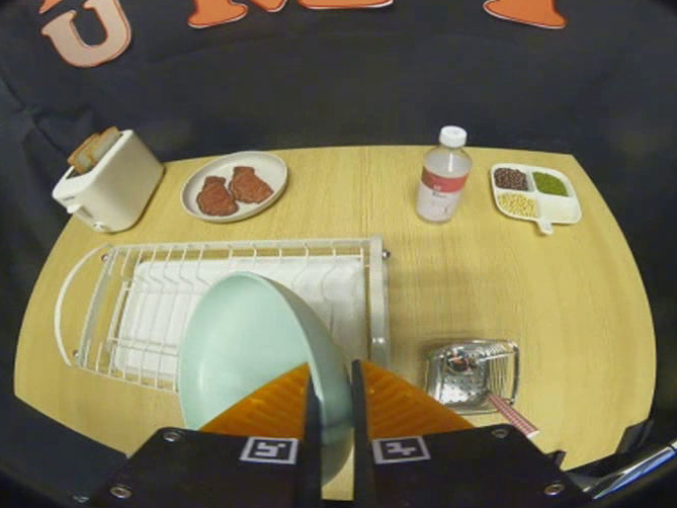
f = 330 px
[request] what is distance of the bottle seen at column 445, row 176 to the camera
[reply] 14.7 inches
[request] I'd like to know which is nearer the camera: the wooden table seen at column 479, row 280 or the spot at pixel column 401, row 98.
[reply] the wooden table seen at column 479, row 280
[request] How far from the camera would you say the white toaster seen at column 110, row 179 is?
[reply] 18.1 inches
